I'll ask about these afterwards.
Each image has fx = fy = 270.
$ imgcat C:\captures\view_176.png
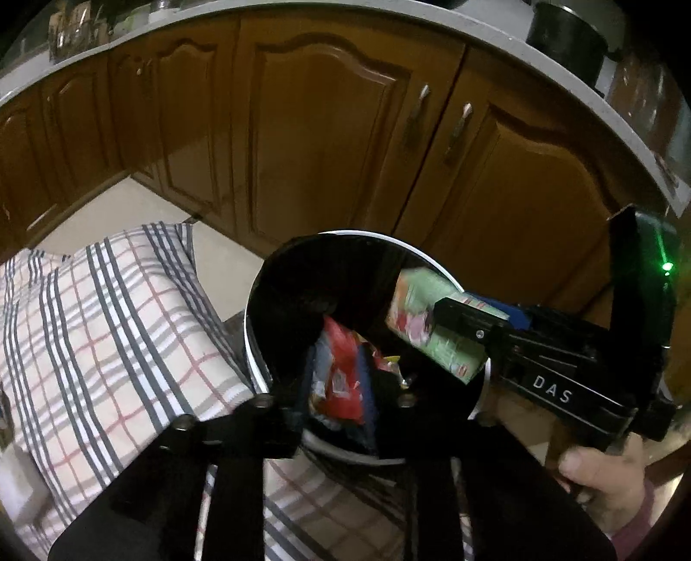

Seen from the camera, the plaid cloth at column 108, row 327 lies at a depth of 6 inches.
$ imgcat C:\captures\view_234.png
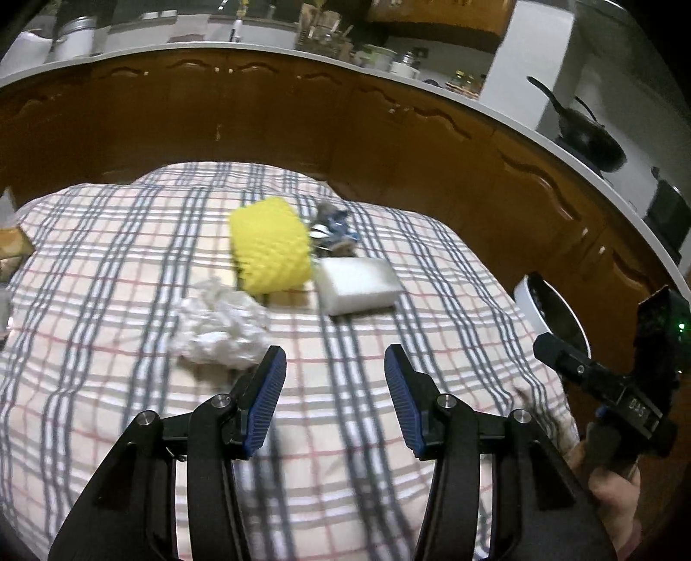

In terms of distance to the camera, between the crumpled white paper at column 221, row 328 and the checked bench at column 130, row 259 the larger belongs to the checked bench.
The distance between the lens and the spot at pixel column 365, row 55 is 49 inches.
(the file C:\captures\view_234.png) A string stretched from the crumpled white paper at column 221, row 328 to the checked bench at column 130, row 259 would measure 6 inches.
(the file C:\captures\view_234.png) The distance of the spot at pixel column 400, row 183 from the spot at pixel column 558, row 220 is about 27 inches.
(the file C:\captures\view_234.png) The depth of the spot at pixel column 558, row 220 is 21 inches.
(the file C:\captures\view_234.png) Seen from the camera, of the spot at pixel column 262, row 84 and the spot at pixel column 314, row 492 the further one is the spot at pixel column 262, row 84.
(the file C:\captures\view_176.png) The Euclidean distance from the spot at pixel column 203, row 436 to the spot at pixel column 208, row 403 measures 4 inches.
